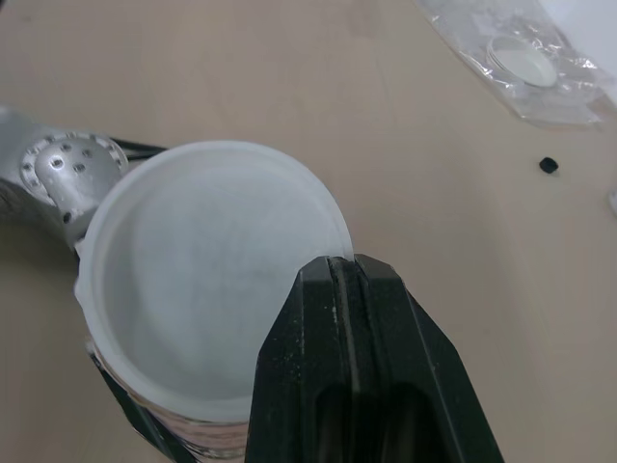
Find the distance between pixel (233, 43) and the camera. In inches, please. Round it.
Approximately 15in.
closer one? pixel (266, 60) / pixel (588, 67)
Pixel (266, 60).
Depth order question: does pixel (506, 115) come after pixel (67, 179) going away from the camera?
Yes.
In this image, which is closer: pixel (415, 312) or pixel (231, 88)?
Pixel (415, 312).
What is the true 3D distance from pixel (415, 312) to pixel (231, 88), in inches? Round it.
Approximately 13in.
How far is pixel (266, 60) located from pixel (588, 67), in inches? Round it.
Approximately 19in.
